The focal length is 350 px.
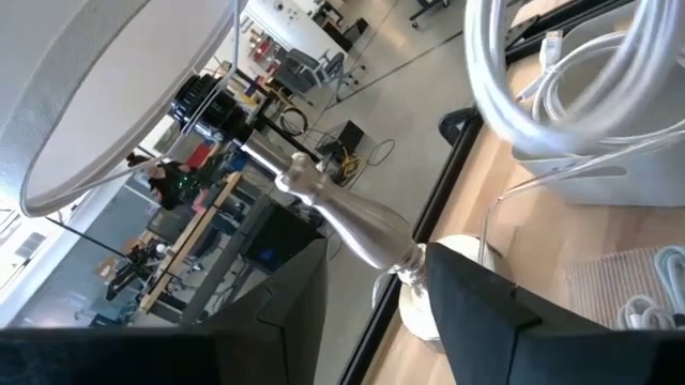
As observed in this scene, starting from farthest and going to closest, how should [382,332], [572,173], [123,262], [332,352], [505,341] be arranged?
[123,262]
[332,352]
[382,332]
[572,173]
[505,341]

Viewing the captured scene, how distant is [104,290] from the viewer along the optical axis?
3.519 m

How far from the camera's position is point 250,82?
137.63 inches

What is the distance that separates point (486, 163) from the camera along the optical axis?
1.656 ft

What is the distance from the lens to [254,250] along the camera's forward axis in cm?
266.1

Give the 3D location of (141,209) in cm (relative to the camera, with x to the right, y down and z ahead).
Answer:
(-212.7, 13.6, 359.4)

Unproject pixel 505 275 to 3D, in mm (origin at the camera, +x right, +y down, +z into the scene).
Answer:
(166, 83, 359)

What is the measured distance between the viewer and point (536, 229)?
0.377m

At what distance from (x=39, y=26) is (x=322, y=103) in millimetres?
5013

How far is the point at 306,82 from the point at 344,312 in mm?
3531

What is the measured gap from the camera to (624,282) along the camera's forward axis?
0.285 metres

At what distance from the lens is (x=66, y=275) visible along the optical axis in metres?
3.407

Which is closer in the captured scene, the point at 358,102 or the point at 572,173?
the point at 572,173

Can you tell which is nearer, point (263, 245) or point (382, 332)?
point (382, 332)

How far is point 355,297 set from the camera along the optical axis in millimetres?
2173

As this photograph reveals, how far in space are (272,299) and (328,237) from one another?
2918 millimetres

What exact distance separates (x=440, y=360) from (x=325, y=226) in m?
2.725
